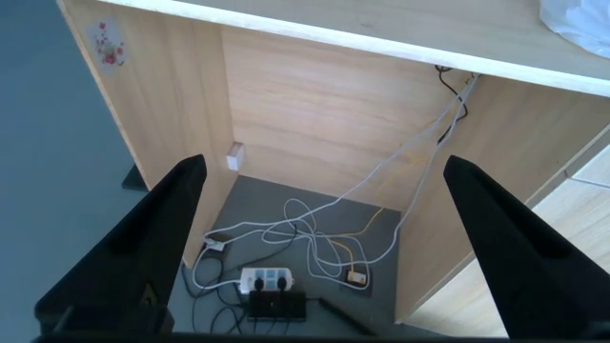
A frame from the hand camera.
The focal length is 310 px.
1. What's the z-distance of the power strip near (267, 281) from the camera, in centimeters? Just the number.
113.0
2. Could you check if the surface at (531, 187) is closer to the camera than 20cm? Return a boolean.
false
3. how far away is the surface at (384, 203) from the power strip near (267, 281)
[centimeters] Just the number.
58.0
